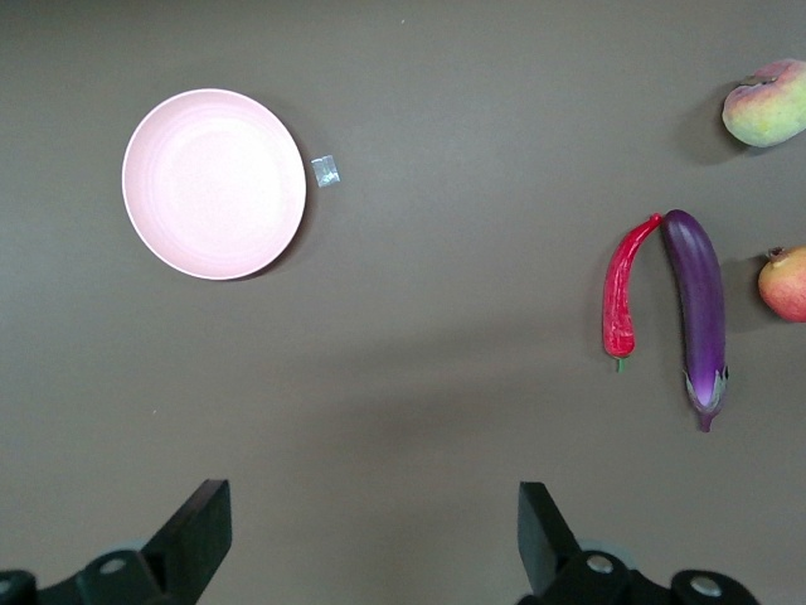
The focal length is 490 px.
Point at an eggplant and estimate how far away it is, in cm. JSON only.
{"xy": [693, 257], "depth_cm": 50.0}
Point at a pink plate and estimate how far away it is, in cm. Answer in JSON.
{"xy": [214, 173], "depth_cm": 52.6}
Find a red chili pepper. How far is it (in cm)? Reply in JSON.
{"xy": [617, 322], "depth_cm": 52.8}
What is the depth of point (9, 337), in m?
0.571
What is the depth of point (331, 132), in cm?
52.5
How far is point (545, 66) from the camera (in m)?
0.508
